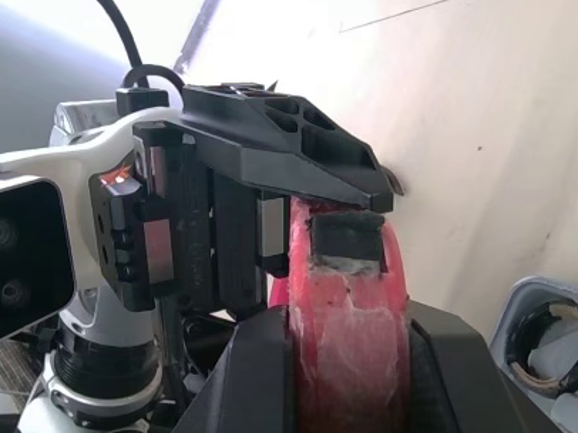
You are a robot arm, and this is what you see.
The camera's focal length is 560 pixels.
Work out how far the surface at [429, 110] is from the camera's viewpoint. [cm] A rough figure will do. 43
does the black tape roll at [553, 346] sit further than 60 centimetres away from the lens no
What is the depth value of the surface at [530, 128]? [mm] 328
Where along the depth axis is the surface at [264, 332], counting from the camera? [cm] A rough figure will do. 8
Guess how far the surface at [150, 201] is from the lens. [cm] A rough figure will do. 16
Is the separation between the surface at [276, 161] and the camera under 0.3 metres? yes
